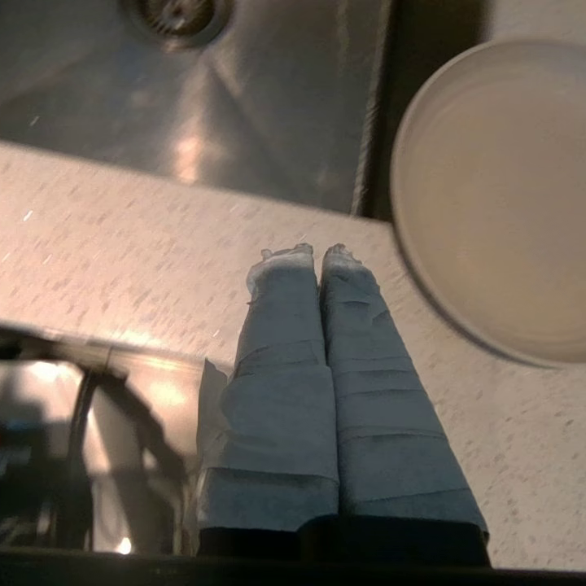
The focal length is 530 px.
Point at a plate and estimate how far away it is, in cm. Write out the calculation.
Pixel: (550, 199)
Opposite edges: (545, 40), (560, 363)
Apparent span = √((560 - 545)² + (363 - 40)²) = 323 px
Real span ≈ 19.6 cm
Distance from the camera = focal length × real span / apparent span = 530 × 19.6 / 323 = 32.2 cm
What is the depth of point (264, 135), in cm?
56.0
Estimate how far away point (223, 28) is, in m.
0.579
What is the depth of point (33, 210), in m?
0.295
